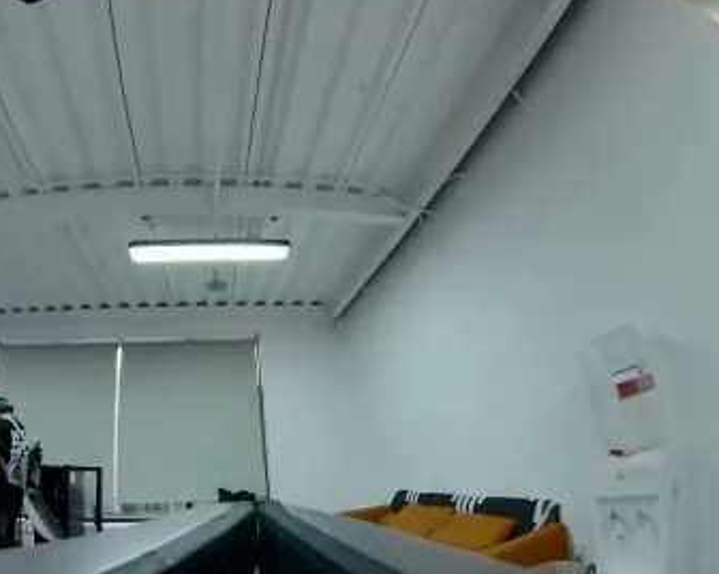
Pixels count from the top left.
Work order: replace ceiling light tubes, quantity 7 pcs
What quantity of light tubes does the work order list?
7 pcs
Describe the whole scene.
The view looks up into a pale room with a ribbed ceiling and a long, bright light fixture. Covered windows are at the back, and an orange sofa and a white water dispenser stand along the right-hand wall. Dark grey shapes fill the bottom of the view, and part of a person or figure shows at the left edge.
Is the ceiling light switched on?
Yes, it is lit.
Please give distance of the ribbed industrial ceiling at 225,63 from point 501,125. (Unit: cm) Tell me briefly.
About 158 cm.
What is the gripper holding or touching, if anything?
No object can be seen held by the gripper.
